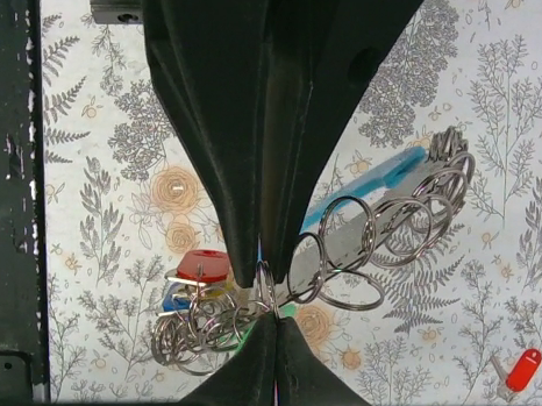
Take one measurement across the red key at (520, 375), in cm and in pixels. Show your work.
Physical span ≈ 4.8 cm
Edge pixels: (511, 390), (536, 350)
Span in the image = √((536 - 511)² + (390 - 350)²) = 47 px
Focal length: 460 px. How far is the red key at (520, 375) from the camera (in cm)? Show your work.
Distance from the camera = focal length × physical span / span in the image = 460 × 4.8 / 47 = 47.0 cm
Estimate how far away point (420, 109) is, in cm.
39.8
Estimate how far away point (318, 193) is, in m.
0.405
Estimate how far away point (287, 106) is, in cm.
11.3
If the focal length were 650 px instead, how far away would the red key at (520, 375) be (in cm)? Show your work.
Distance from the camera = focal length × physical span / span in the image = 650 × 4.8 / 47 = 66.4 cm
